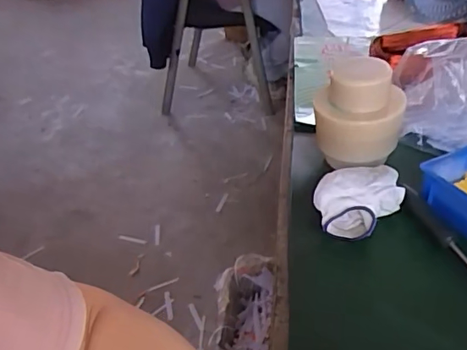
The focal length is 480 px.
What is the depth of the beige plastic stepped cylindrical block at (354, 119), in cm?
62.3
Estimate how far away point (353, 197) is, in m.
0.545
